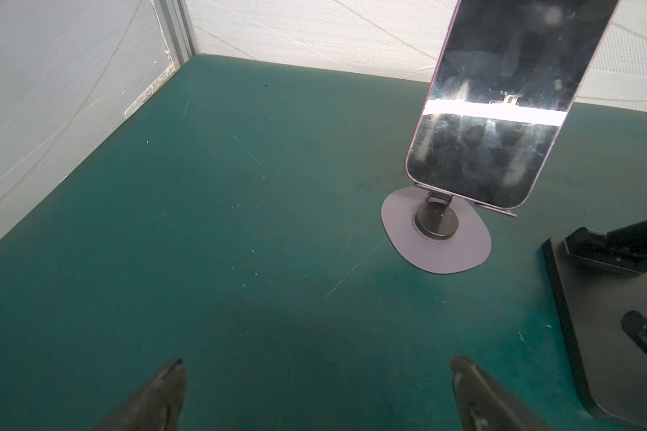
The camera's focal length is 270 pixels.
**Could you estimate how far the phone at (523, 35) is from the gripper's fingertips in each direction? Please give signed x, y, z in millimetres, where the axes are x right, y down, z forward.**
(106, -139, 45)

